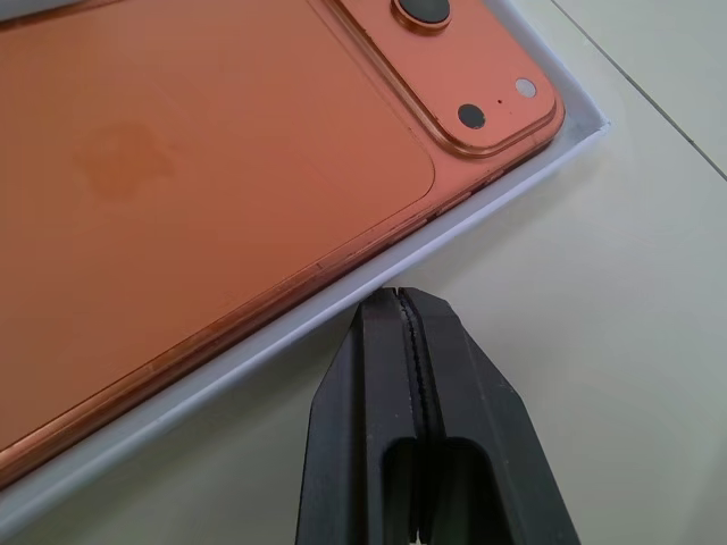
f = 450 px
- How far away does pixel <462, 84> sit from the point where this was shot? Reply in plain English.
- Relative to the camera, pixel <462, 84> sits at a depth of 10.6 centimetres.
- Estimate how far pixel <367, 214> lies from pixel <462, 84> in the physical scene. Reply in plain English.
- The 3D distance between pixel <462, 84> and pixel <367, 214> comes to 4.3 centimetres.
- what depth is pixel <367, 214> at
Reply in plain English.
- Pixel <367, 214> lies at roughly 9.0 centimetres from the camera.
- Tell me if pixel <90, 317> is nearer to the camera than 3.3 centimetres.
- no
